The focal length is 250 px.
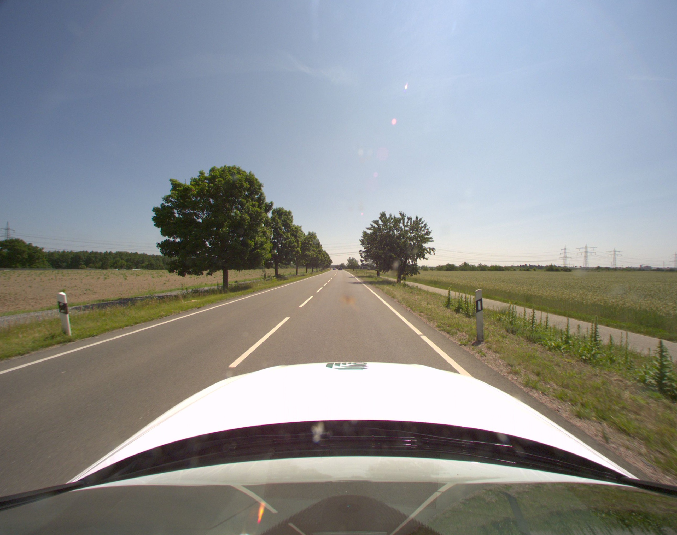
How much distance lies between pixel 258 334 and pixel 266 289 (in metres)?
13.5

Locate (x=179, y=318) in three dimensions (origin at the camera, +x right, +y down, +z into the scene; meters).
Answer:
(-5.17, 1.64, 8.01)

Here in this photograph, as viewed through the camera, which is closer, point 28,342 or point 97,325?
point 28,342

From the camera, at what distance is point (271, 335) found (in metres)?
5.89

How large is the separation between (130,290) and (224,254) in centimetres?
1565

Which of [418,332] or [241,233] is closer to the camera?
[418,332]

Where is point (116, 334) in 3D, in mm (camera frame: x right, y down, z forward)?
(-5411, 1616, 6049)

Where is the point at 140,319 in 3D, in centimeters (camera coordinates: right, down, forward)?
(-602, 156, 751)

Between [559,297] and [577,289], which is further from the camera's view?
[577,289]

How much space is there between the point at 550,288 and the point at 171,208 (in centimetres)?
2755

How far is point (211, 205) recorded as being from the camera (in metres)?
16.9

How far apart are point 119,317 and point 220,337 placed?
5658 millimetres

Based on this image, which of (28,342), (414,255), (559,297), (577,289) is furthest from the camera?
(414,255)

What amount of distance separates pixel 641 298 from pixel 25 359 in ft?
68.4

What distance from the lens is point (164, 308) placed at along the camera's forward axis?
9736 millimetres

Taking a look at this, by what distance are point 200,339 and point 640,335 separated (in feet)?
48.1

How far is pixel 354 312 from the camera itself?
8510 mm

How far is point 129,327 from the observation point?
673 cm

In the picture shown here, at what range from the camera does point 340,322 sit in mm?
6976

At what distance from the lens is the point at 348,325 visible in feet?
21.9

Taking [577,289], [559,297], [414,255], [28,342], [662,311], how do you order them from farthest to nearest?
[414,255], [577,289], [559,297], [662,311], [28,342]

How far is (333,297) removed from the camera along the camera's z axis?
1280 centimetres

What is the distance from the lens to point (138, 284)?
108 ft
